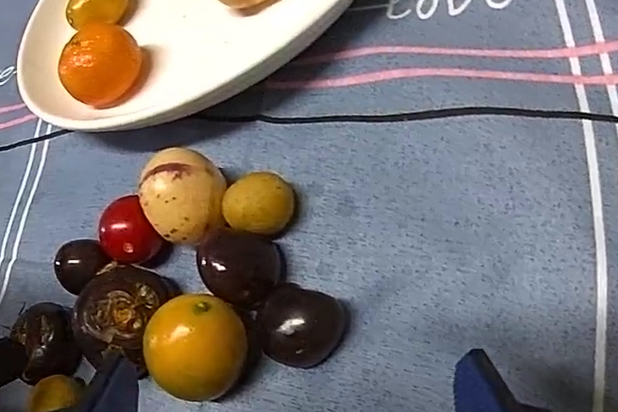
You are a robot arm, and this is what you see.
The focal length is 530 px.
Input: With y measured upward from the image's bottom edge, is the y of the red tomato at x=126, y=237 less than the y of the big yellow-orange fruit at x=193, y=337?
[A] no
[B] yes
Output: A
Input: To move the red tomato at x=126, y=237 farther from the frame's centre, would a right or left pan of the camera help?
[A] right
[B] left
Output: A
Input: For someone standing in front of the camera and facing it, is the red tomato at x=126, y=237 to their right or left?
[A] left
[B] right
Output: B
